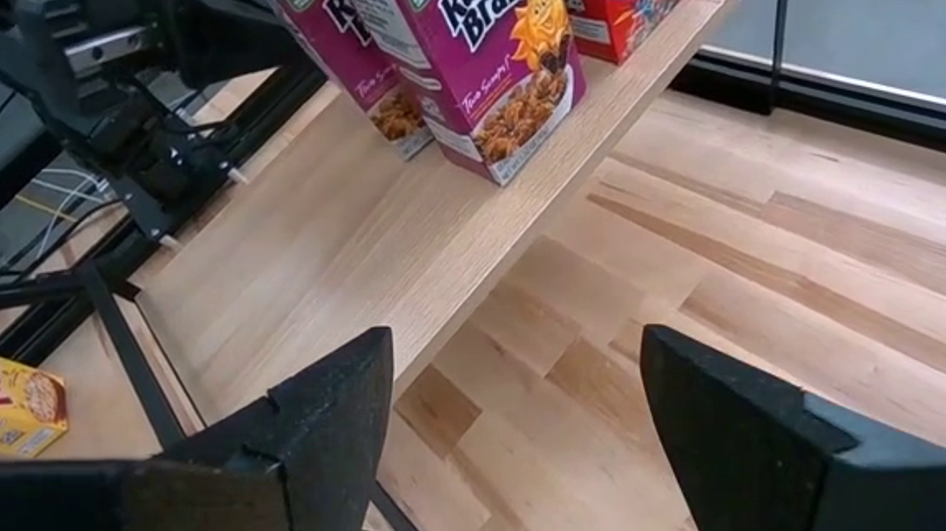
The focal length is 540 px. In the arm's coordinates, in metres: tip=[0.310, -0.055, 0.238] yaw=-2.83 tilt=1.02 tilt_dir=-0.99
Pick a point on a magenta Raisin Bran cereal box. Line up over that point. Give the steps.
Magenta Raisin Bran cereal box: pixel (464, 17)
Spot straight below the gripper: (669, 522)
Gap right in the picture ≈ -0.020 m
Gap up in the picture ≈ 0.148 m
Picture right, in the arm's axes = (cos(yaw), sin(yaw)) = (cos(-2.83), sin(-2.83)) = (-0.952, -0.307)
Picture up, in the arm's axes = (-sin(yaw), cos(yaw)) = (0.307, -0.952)
Move = gap right × picture right + gap up × picture up = -0.020 × (-0.952, -0.307) + 0.148 × (0.307, -0.952) = (0.064, -0.135) m
Target = tip + move = (0.310, -0.055) + (0.064, -0.135) = (0.374, -0.190) m
Distance to move = √(0.064² + (-0.135)²) = 0.149 m
Lined up already (within 0.02 m)? 0.149 ≥ 0.02, so no
